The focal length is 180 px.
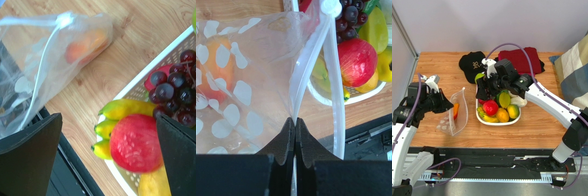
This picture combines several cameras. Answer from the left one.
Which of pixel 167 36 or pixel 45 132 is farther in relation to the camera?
pixel 167 36

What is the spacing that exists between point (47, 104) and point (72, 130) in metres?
0.096

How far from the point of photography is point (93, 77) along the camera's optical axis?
0.404m

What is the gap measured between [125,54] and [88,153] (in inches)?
9.42

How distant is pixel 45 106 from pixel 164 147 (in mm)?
379

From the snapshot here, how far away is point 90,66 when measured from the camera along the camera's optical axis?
0.408 m

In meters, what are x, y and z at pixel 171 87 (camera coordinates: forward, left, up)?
(0.189, -0.081, 0.011)

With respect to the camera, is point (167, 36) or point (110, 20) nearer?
point (167, 36)

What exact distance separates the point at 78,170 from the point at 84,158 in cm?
4.1

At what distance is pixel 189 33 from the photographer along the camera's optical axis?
24.5 centimetres

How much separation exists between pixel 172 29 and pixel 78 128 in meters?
0.294

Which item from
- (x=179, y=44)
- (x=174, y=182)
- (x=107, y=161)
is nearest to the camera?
(x=174, y=182)

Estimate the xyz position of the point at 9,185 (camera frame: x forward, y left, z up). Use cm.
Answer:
(7.7, 3.8, -3.7)

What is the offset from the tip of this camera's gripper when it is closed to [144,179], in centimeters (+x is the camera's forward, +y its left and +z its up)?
(10.3, -5.9, -10.3)

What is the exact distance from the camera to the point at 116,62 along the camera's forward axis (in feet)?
1.253

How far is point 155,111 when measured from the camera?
0.719 feet

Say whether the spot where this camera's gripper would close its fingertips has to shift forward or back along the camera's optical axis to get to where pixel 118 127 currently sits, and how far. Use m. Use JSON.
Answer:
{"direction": "forward", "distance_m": 0.078}

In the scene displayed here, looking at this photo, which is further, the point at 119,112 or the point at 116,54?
the point at 116,54

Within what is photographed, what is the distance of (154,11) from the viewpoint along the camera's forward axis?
0.350 metres

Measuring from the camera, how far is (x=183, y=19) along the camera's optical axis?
1.077ft

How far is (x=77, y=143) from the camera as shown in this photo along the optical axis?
41.9 centimetres

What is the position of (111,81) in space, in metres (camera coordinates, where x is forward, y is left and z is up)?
(0.386, -0.031, 0.037)

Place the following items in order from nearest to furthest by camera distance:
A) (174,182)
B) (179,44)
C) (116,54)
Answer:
1. (174,182)
2. (179,44)
3. (116,54)

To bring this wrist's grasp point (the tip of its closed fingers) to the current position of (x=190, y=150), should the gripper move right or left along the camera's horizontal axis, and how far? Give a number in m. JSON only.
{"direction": "right", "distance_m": 0.037}

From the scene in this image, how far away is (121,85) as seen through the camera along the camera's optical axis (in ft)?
1.238

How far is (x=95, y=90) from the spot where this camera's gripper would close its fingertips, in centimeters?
25.4

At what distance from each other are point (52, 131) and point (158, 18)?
1.070 ft
